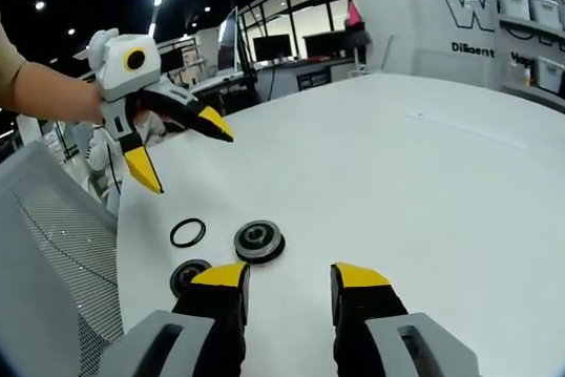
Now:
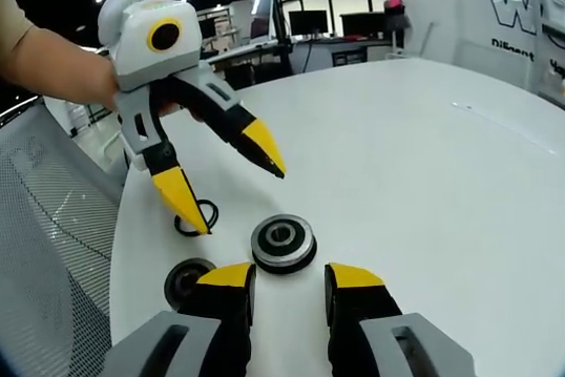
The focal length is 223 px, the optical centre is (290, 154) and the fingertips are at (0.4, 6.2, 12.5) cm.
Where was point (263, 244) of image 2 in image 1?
[243, 242]
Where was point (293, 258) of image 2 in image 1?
[266, 250]
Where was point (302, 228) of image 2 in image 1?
[272, 228]
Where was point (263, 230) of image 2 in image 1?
[242, 232]
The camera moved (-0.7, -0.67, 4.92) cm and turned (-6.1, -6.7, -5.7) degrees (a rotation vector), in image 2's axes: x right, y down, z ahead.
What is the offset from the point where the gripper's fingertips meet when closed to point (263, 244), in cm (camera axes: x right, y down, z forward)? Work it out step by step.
In image 1: (243, 242)
Lens distortion: small
Corrected for the turn = (243, 242) rotated by (6.1, 6.7, 5.7) degrees = (264, 211)
Disparity in y = 211 - 244 = -33 px
Pixels from centre = 211 - 154 = 57 px
Depth = (focal length * move down - pixels from centre * move ahead) / disparity = (223 * (-0.67) - 57 * 4.92) / (-33) = (-149.41 - 280.44) / (-33) = -429.85 / (-33) = 13.0 cm
Right of the camera ≈ -1.7 cm
Down from the camera ≈ 5.6 cm
From the fingertips = (right, down, depth) - fingertips = (-1.7, 5.6, 13.0) - (0.4, 6.2, 12.5) = (-2.1, -0.6, 0.5) cm
Between the fingers? maybe
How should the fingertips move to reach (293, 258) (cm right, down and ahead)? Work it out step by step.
In image 1: (266, 250)
Lens distortion: small
Corrected for the turn = (266, 250) rotated by (6.1, 6.7, 5.7) degrees = (285, 221)
Disparity in y = 221 - 258 = -37 px
Pixels from centre = 221 - 154 = 67 px
Depth = (focal length * move down - pixels from centre * move ahead) / disparity = (223 * (-0.67) - 67 * 4.92) / (-37) = (-149.41 - 329.64) / (-37) = -479.05 / (-37) = 12.9 cm
Right of the camera ≈ 0.2 cm
Down from the camera ≈ 6.5 cm
From the fingertips = (right, down, depth) - fingertips = (0.2, 6.5, 12.9) - (0.4, 6.2, 12.5) = (-0.2, 0.3, 0.4) cm
Between the fingers? yes
